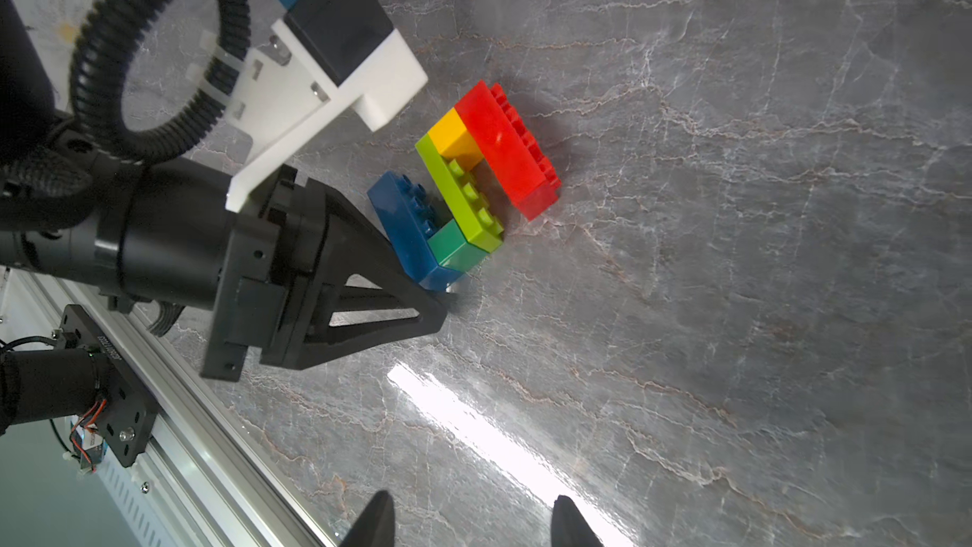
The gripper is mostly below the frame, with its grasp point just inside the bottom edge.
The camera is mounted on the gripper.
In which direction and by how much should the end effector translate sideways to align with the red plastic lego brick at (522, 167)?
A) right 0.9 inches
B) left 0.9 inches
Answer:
A) right 0.9 inches
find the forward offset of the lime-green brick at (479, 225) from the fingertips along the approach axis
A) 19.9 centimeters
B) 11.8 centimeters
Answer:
B) 11.8 centimeters
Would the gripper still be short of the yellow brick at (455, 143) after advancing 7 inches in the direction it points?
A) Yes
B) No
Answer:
B) No
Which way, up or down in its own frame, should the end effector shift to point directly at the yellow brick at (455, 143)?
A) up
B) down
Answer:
A) up
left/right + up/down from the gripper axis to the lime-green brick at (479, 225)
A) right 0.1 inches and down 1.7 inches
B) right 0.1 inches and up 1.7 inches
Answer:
B) right 0.1 inches and up 1.7 inches
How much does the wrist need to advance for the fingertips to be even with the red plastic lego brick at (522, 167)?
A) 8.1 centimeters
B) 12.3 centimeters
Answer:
B) 12.3 centimeters
